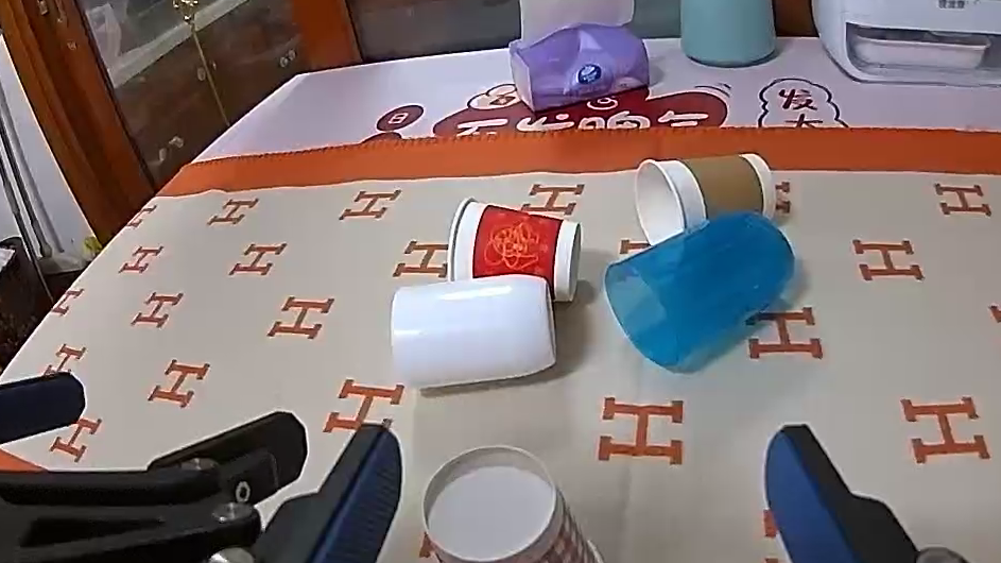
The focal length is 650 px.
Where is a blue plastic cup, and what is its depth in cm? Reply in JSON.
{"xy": [689, 295], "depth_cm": 35.4}
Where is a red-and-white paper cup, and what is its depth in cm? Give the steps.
Pixel: (495, 238)
Edges: (450, 236), (578, 263)
Span in pixels = √((578 - 450)² + (263 - 236)²) = 131 px
Physical span ≈ 8.3 cm
Distance from the camera = focal length · physical span / span in pixels = 650 · 8.3 / 131 = 41.2 cm
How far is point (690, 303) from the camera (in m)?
0.354
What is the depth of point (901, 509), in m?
0.283
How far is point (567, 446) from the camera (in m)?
0.347
